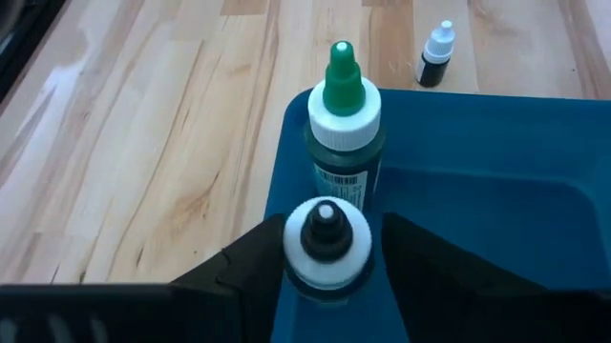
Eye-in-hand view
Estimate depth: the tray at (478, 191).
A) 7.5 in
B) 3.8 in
A

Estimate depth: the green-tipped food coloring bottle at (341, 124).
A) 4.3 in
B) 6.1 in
A

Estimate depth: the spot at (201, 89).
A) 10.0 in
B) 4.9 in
A

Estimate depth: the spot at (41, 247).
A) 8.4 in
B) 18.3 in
A

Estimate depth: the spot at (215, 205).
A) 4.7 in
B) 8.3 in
B

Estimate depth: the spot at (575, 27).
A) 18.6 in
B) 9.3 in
B

